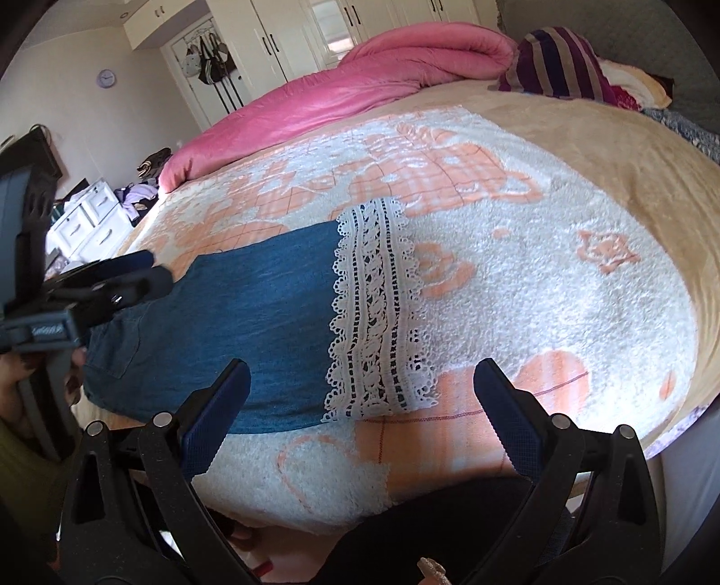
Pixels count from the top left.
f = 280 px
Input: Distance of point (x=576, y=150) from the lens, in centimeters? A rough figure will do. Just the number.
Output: 30
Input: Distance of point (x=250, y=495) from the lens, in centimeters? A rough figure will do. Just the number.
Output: 14
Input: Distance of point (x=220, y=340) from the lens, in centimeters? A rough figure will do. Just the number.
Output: 23
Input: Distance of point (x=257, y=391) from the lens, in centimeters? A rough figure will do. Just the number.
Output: 19
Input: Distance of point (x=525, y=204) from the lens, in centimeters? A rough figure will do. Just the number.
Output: 24
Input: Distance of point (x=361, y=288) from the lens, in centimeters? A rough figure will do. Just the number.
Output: 23
